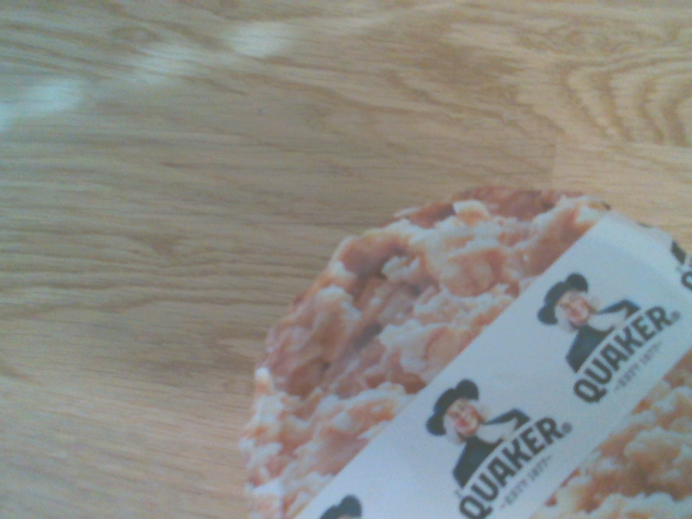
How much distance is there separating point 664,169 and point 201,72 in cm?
17.9

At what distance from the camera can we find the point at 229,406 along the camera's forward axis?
23.2 centimetres

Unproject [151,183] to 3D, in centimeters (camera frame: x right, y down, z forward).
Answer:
(-7.4, -2.7, 25.0)

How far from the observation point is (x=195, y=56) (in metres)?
0.260

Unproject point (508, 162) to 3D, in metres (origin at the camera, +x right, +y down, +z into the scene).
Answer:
(0.060, -0.034, 0.247)

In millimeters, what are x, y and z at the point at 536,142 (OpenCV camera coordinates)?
(71, -42, 248)

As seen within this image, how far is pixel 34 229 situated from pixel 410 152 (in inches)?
5.69

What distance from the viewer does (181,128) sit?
10.01 inches

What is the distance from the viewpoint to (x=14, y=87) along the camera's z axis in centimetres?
26.0

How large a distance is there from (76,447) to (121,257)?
2.69 inches

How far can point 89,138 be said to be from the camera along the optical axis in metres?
0.255

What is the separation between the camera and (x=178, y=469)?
0.228 metres

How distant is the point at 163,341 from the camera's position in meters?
0.238

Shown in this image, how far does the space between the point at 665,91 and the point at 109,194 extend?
0.701 ft

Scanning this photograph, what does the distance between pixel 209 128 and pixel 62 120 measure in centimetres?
5.7

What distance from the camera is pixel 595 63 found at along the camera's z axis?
0.830 ft

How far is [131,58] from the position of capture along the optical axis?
0.261 m

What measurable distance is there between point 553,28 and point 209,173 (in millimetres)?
144
